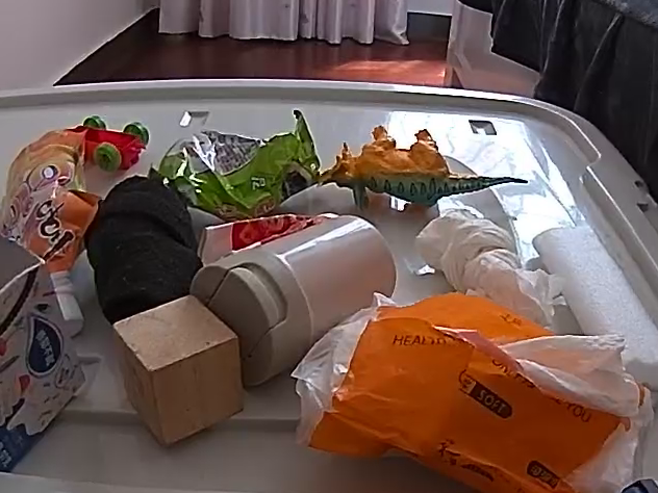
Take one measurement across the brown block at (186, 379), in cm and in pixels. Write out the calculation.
Physical size ≈ 4.8 cm
Edges: (159, 305), (205, 427)
Size in pixels = √((205 - 159)² + (427 - 305)²) = 130 px
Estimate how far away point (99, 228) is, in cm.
26.3
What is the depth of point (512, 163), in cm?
44.3
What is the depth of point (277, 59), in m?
1.835
